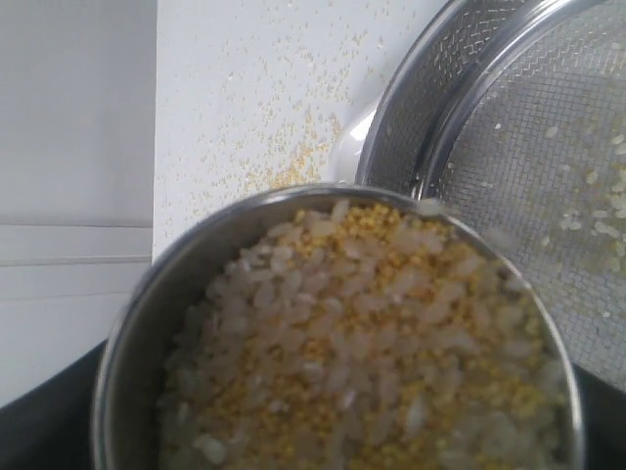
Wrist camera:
**Estimate how far from the lens the sieve at <528, 148> is. Measure in m.**
around 0.204 m

**Quick one: depth of the point at <288, 417> (m)?**
around 0.071 m

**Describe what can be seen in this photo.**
A round metal container filled with a mix of pale grains and small yellow grains is held close to the camera. Behind it, a metal mesh strainer with some pale grains in it sits at the right. Small yellow grains are scattered over a white surface near the top.

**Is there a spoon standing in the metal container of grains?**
No, there is no spoon in the container.

**Could you tell me how far apart the point at <67, 296> and the sieve at <528, 148> really are (m)?**
around 0.862 m

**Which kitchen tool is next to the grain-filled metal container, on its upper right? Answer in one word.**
Strainer

